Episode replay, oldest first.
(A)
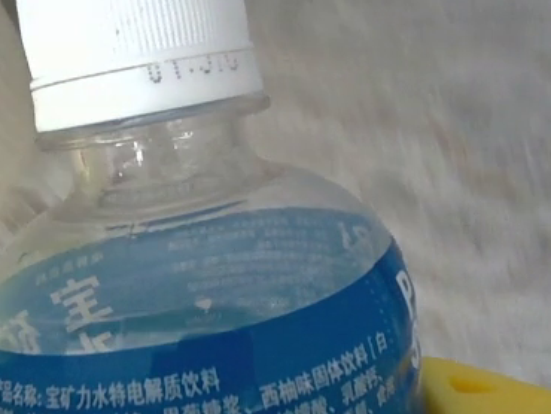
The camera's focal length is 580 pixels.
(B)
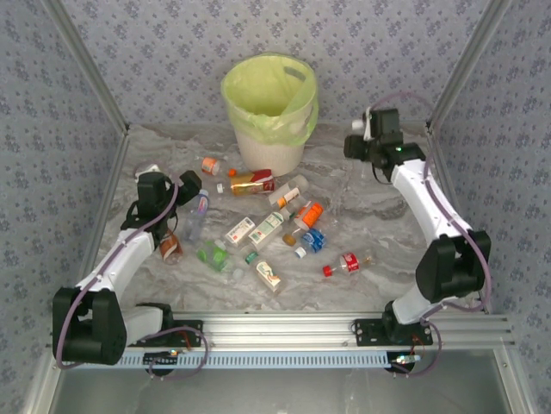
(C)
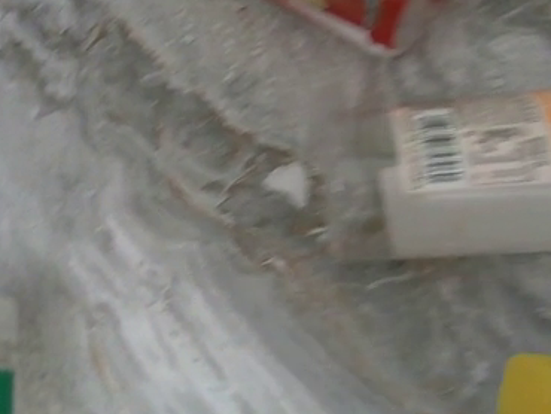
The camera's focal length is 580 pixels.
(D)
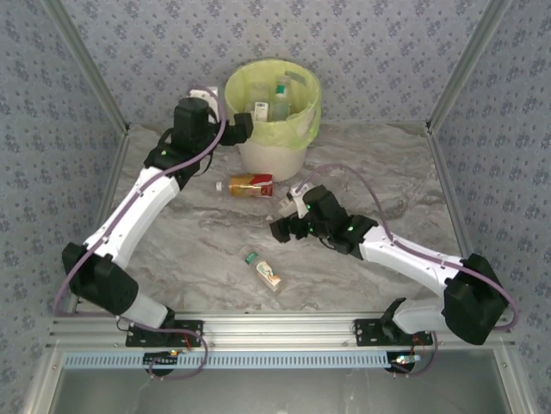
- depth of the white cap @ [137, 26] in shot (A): 0.072 metres
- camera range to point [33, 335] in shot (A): 0.062 metres
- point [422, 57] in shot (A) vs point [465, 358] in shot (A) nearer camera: Point [465, 358] in shot (A)
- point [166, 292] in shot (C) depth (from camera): 0.250 metres
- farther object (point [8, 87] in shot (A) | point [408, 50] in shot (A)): Point [408, 50] in shot (A)
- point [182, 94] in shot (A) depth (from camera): 0.074 metres
